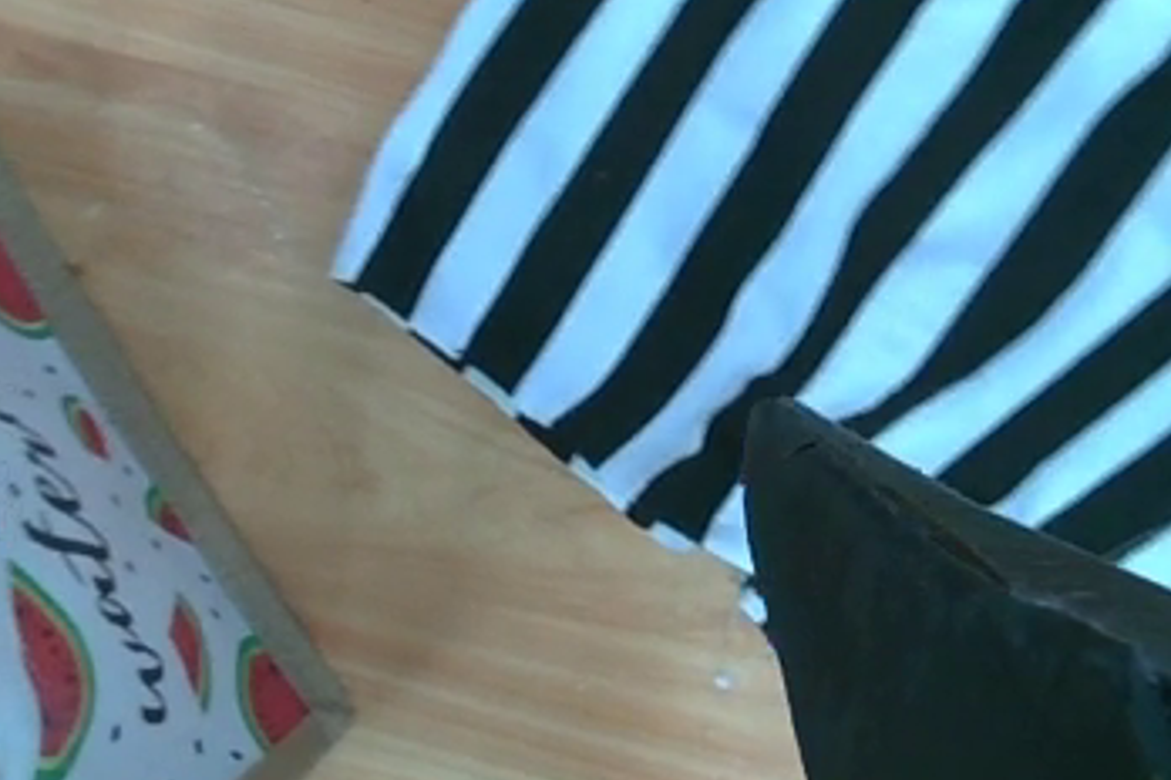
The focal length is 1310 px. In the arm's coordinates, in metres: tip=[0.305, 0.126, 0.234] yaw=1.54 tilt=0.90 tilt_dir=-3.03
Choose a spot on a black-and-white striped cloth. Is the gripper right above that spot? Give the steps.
Black-and-white striped cloth: at (900, 85)
Spot straight below the gripper: (512, 354)
Offset right in the picture ≈ 0.101 m
Offset up in the picture ≈ 0.071 m
Picture right, in the arm's axes = (cos(yaw), sin(yaw)) = (cos(1.54), sin(1.54)) = (0.031, 1.000)
Picture up, in the arm's axes = (-sin(yaw), cos(yaw)) = (-1.000, 0.031)
Move = offset right · picture right + offset up · picture up = 0.101 · (0.031, 1.000) + 0.071 · (-1.000, 0.031) = (-0.068, 0.103) m
New position = tip + move = (0.305, 0.126) + (-0.068, 0.103) = (0.237, 0.229) m
Length of the move = √((-0.068)² + 0.103²) = 0.123 m
Lined up (within 0.02 m)? 0.123 ≥ 0.02, so no
